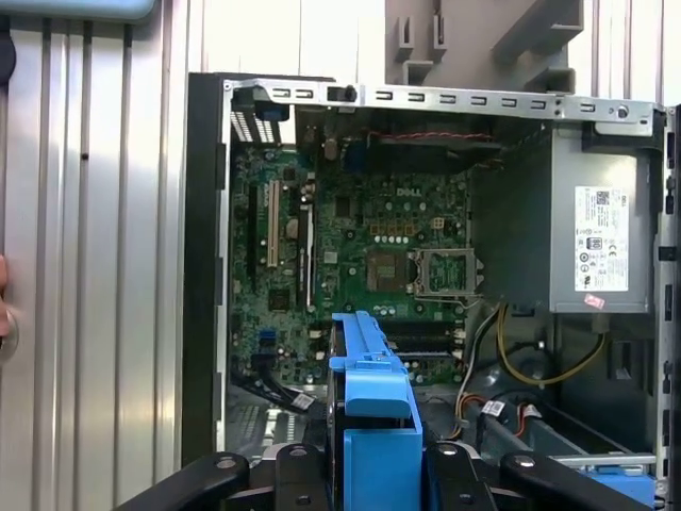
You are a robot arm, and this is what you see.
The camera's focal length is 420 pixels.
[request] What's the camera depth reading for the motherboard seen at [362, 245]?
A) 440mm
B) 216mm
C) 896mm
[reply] A
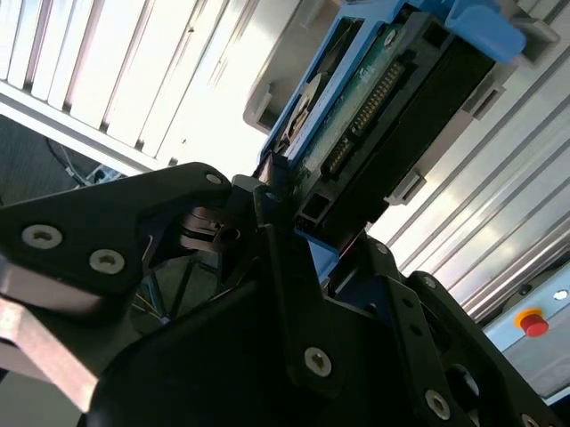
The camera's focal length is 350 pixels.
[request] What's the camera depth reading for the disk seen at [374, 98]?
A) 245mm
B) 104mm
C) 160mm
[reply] B
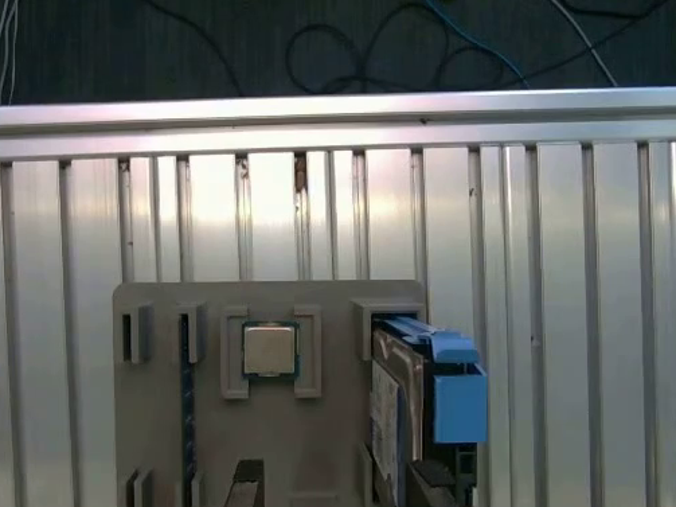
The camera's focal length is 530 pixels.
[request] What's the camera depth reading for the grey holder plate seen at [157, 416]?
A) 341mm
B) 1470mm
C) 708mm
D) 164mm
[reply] A
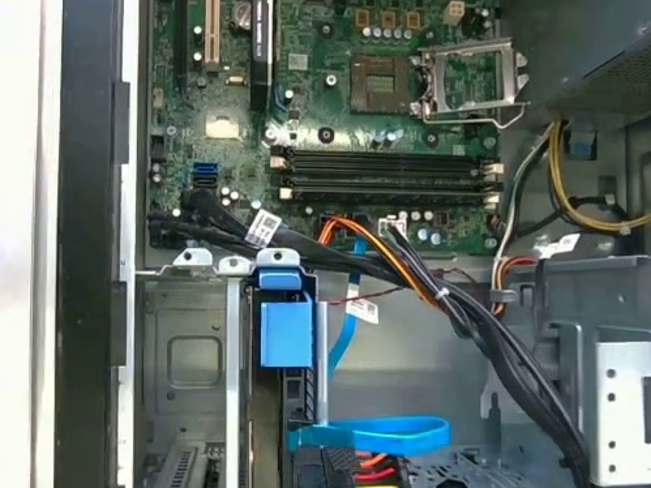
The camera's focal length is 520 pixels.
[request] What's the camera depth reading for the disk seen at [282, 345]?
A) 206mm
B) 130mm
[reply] A
